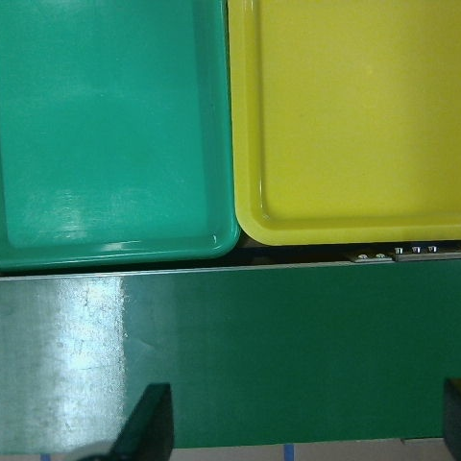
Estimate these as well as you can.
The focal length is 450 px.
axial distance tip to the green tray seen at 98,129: 29.0 cm
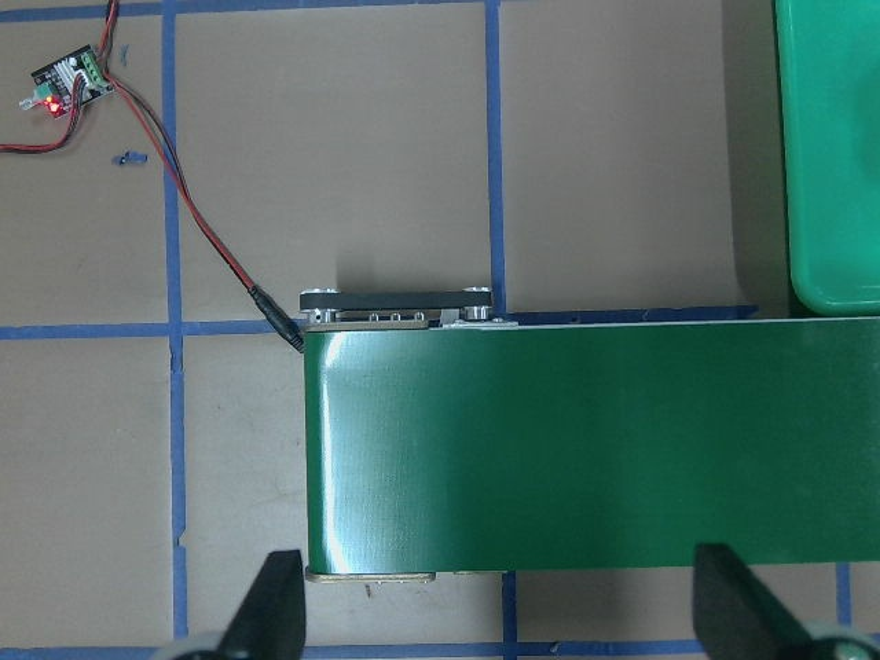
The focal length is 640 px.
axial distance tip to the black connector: 30.7 cm
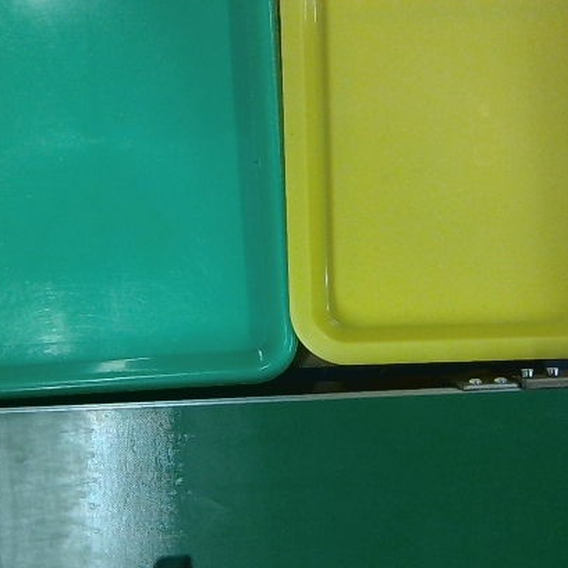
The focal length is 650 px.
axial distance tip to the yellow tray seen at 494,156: 29.3 cm
